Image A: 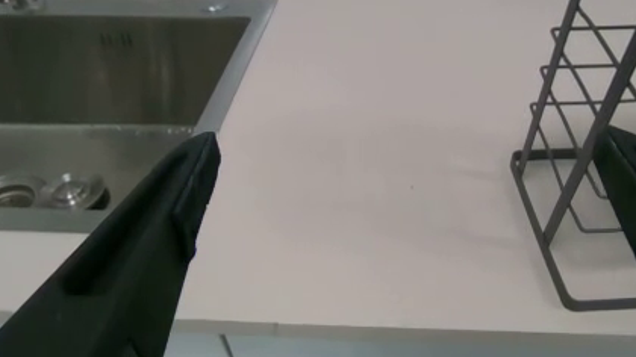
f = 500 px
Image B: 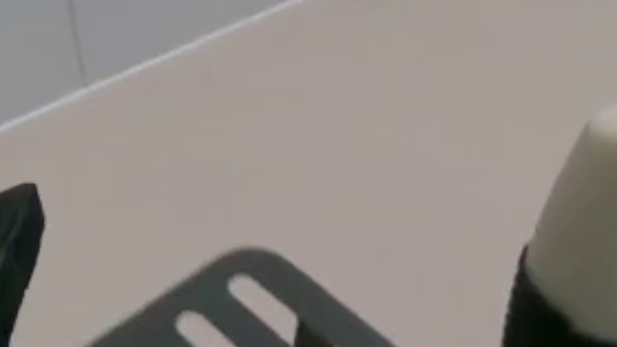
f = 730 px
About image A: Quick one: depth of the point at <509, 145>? The camera is 416 mm from the point at <509, 145>.
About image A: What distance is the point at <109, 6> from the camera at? About 656 mm from the camera.
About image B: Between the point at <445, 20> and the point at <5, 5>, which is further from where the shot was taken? The point at <445, 20> is further away.
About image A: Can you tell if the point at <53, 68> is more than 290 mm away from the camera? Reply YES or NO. YES
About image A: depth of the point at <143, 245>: Somewhere near 92 mm.
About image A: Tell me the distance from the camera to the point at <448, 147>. Roughly 415 mm.
